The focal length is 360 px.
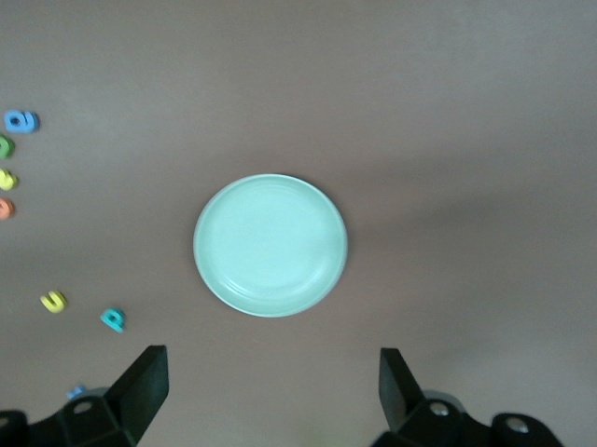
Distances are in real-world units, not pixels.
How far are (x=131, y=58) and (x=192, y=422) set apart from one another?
0.54 m

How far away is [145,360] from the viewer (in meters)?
0.13

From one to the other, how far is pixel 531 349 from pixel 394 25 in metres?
0.53

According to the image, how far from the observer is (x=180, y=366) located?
542 mm

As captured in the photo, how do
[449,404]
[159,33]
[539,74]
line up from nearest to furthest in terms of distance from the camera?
[449,404], [159,33], [539,74]

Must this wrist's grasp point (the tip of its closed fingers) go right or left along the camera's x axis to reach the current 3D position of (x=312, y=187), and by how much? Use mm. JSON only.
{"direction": "right", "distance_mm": 26}

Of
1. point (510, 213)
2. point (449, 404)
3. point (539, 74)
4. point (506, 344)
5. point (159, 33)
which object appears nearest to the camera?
point (449, 404)

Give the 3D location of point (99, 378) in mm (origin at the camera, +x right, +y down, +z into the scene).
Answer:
(-304, 232, 539)

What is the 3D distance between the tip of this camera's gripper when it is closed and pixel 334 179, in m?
0.34

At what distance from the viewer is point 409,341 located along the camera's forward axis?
55.4 cm

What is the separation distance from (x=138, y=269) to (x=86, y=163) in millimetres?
154

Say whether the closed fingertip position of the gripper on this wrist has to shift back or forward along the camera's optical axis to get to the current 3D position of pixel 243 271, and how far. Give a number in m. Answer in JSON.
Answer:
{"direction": "forward", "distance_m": 0.336}

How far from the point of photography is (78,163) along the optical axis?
456 millimetres

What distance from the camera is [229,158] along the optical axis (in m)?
0.47

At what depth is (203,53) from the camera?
432mm

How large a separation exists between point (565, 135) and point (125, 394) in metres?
0.58

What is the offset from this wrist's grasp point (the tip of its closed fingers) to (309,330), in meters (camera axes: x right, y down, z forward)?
(0.023, 0.098, 0.375)

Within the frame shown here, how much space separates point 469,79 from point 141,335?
573 mm

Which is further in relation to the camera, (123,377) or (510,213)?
(510,213)

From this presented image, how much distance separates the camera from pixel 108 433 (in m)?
0.10

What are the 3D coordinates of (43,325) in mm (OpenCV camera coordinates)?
(-368, 144, 510)

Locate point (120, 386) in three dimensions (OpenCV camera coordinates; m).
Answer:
(-0.059, 0.053, 0.118)

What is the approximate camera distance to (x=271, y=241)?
0.49 m

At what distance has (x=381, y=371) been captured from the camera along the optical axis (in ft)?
0.46

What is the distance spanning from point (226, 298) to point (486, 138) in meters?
0.41

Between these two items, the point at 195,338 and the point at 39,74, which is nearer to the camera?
the point at 39,74
